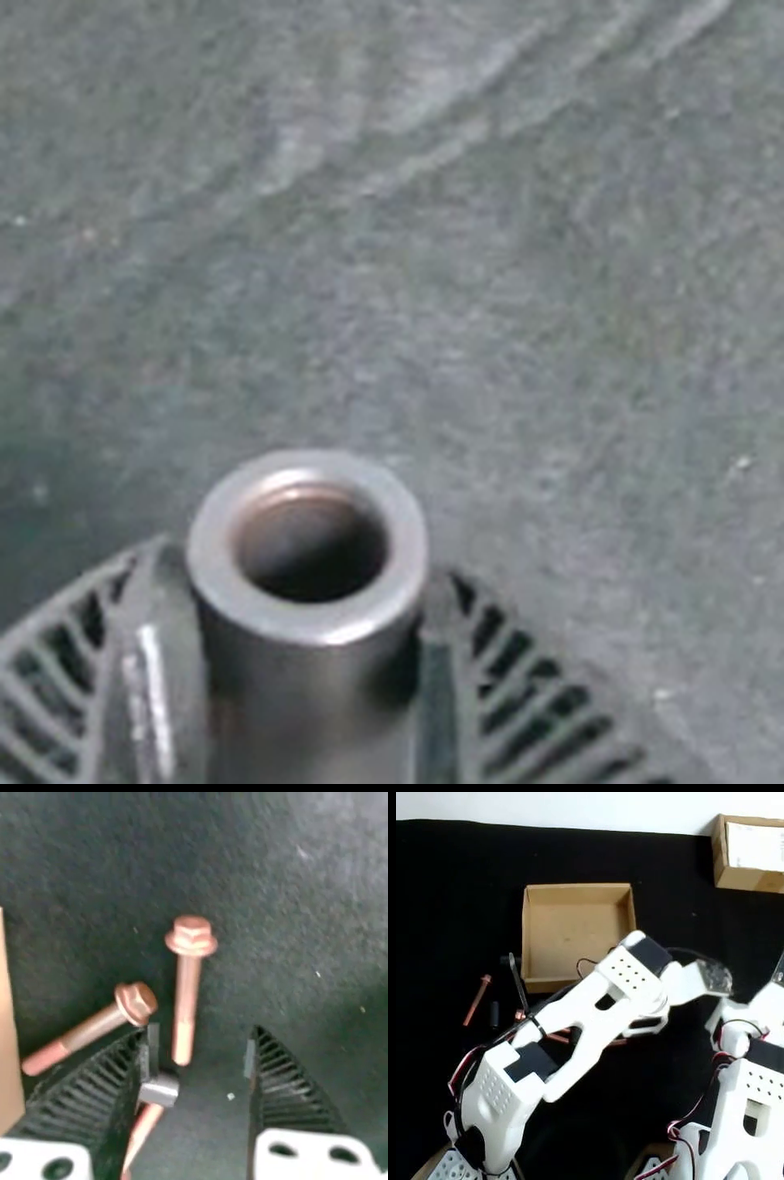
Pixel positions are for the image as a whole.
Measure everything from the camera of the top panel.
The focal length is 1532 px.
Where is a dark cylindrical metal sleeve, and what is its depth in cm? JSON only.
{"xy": [305, 734], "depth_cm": 12.7}
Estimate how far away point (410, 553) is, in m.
0.123
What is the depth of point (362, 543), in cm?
13.2
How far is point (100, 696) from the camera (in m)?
0.110
